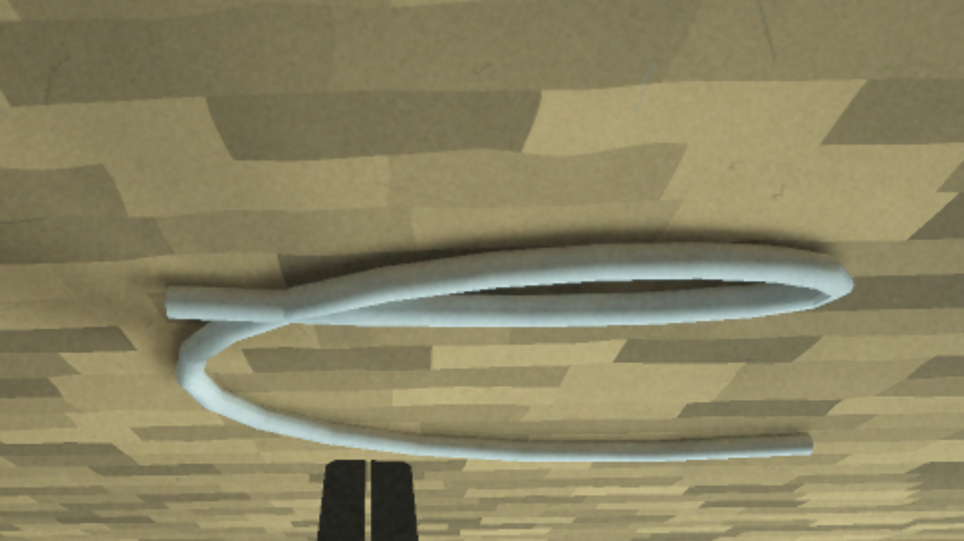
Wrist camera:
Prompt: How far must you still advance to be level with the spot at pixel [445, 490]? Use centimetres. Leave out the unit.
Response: 4.8

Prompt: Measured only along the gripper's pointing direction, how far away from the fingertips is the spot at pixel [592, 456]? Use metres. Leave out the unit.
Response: 0.028

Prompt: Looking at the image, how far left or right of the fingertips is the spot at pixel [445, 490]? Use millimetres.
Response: right: 22

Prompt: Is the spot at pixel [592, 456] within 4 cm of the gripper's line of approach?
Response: no

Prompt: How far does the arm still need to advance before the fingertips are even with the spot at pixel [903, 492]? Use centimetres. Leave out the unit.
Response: 5.0

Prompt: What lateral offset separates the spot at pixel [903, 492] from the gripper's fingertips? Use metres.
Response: right: 0.163

